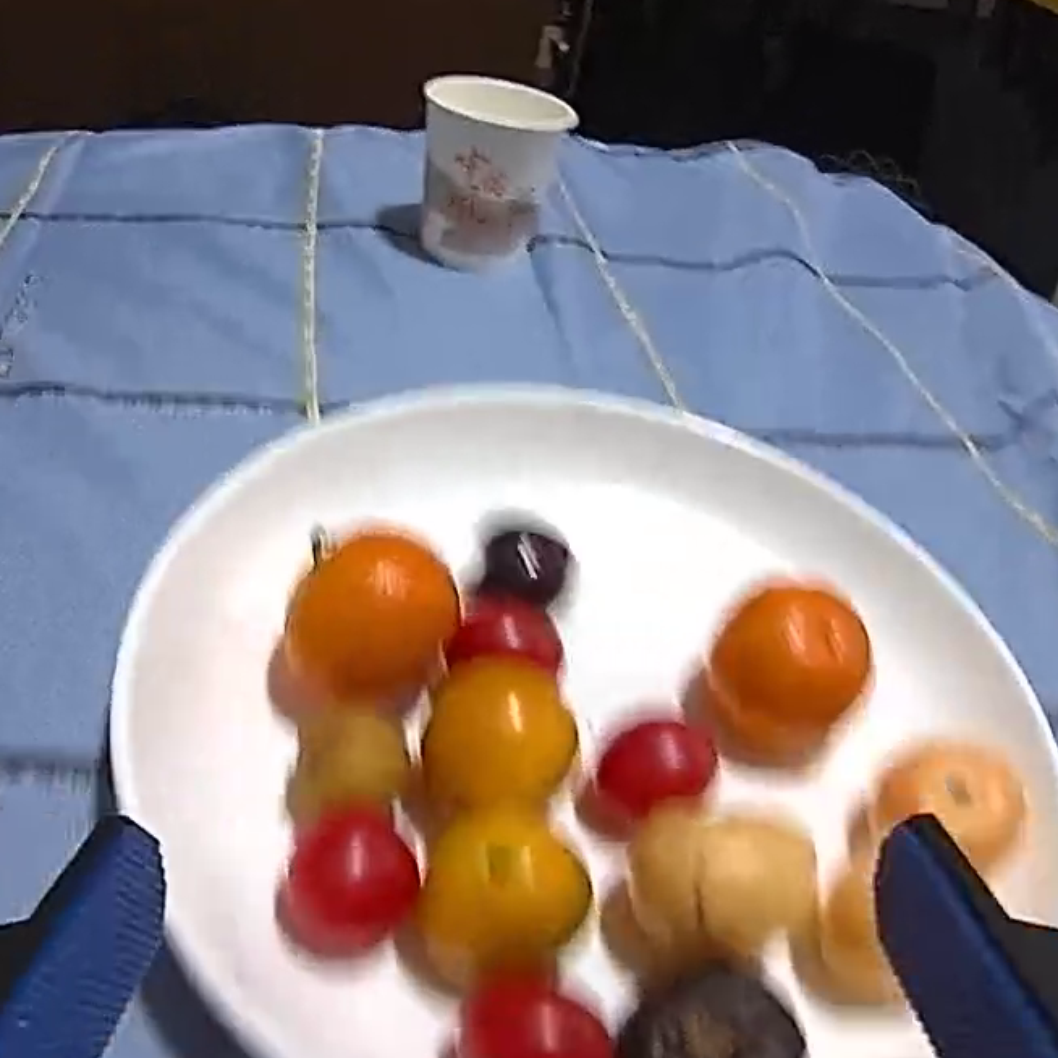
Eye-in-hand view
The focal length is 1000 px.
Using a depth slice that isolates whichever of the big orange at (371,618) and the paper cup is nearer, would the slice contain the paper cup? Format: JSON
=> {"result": "no"}
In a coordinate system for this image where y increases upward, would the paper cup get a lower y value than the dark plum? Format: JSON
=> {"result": "no"}
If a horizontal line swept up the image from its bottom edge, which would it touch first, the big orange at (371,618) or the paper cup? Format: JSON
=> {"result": "the big orange"}
